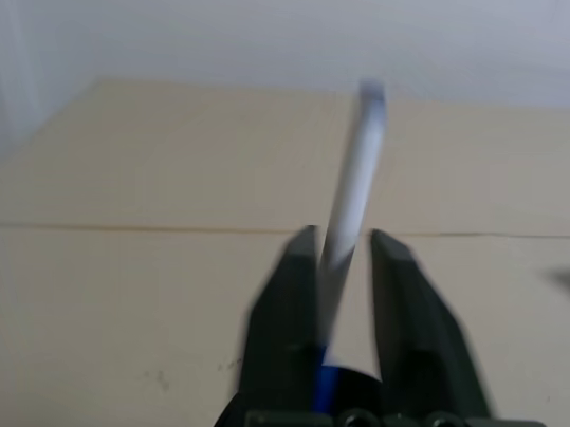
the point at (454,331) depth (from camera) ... 8.6 centimeters.
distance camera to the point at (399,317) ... 8.9 centimeters.
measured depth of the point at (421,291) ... 9.5 centimeters.
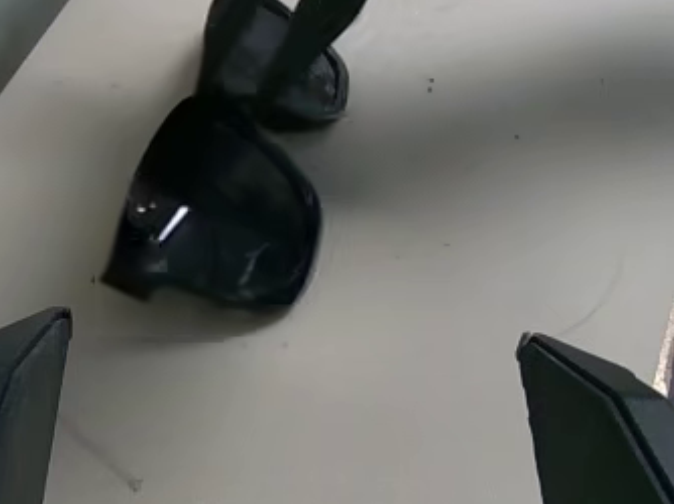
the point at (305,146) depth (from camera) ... 26.1 centimeters.
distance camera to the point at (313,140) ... 26.3 centimeters.
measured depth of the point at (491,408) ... 19.8 centimeters.
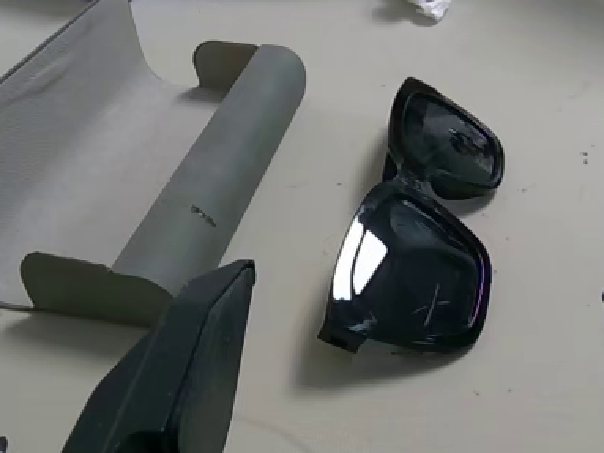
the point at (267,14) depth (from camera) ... 40.3 centimeters.
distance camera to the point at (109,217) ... 26.2 centimeters.
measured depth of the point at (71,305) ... 22.2 centimeters.
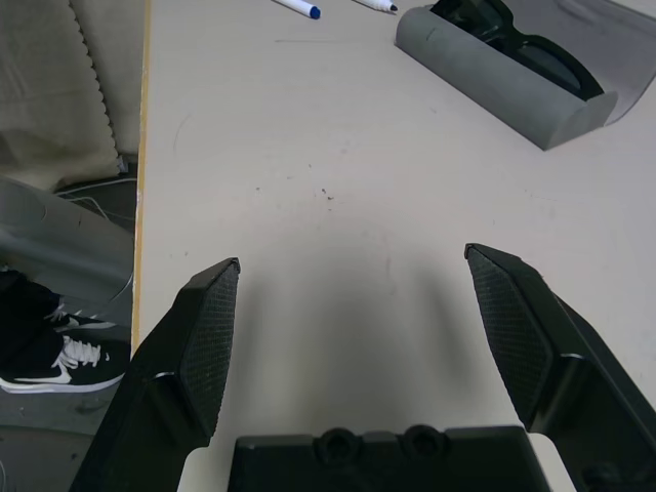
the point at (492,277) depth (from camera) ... 10.7 centimeters.
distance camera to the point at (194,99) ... 24.9 centimeters.
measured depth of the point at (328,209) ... 20.0 centimeters.
